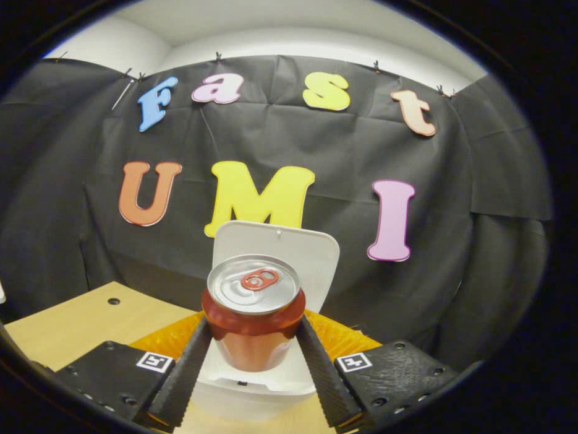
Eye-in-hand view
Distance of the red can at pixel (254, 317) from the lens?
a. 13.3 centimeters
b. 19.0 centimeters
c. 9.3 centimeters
c.
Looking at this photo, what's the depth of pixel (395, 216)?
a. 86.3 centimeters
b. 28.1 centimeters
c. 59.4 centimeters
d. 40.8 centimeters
c.
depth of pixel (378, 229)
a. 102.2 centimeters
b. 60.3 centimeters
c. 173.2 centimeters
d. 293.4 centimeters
b.
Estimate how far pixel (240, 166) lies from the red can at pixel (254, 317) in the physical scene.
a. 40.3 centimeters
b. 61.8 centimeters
b.
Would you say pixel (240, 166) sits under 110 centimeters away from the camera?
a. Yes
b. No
a.
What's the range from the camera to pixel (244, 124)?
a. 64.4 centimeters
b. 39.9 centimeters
a.
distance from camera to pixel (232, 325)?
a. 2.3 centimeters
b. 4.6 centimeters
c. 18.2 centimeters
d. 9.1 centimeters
d.
